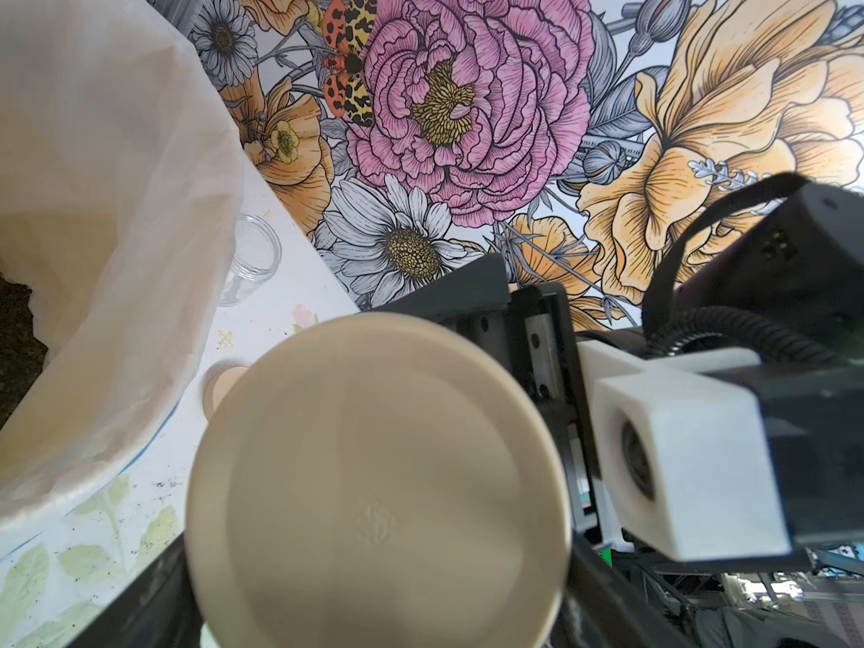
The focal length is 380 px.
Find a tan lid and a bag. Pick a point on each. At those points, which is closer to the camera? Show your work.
Tan lid: pixel (379, 507), depth ~ 7.6 cm
Bag: pixel (43, 135), depth ~ 24.9 cm
Comparison: 7.6 < 24.9
Closer: tan lid
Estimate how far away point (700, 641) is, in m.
1.339
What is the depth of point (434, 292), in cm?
15.4
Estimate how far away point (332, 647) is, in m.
0.076
